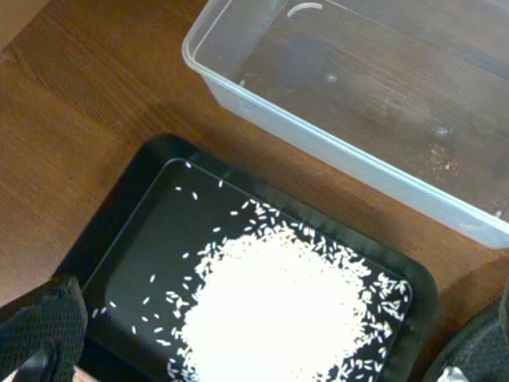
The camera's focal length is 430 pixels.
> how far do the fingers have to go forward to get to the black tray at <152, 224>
24.5 cm
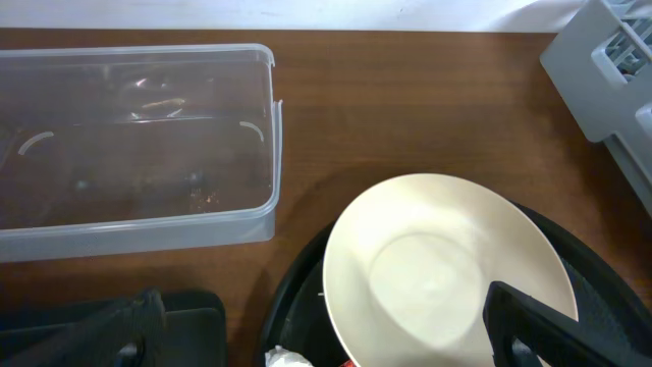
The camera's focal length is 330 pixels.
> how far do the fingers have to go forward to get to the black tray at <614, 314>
15.7 cm
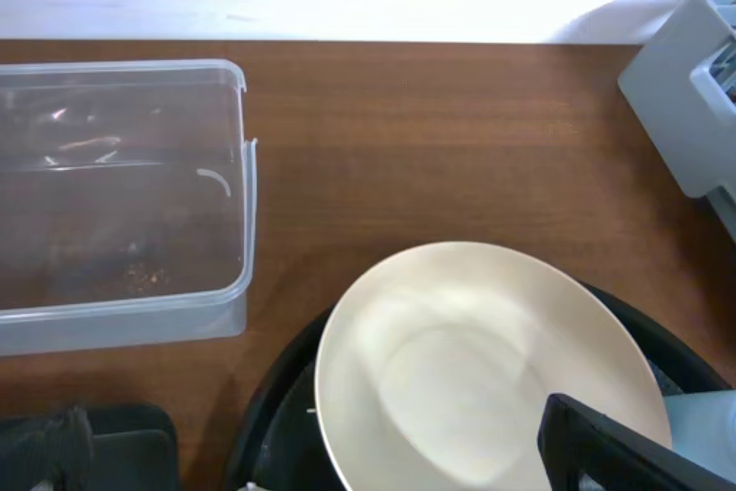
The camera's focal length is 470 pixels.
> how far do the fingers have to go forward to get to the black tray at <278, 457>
14.0 cm
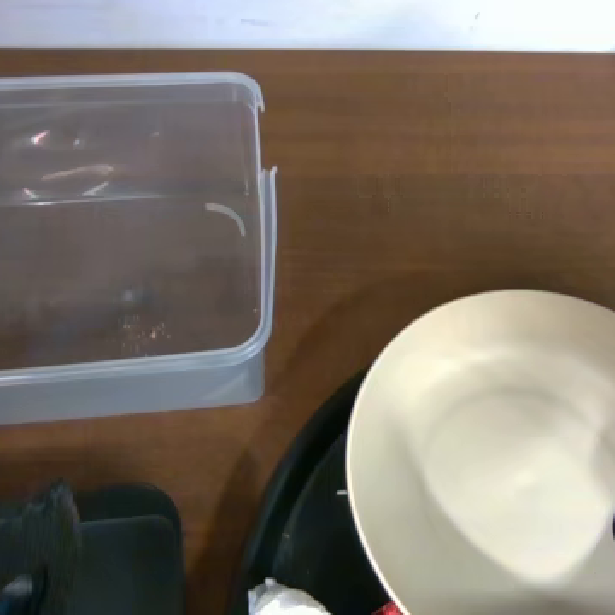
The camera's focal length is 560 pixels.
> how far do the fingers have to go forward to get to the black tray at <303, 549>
13.9 cm
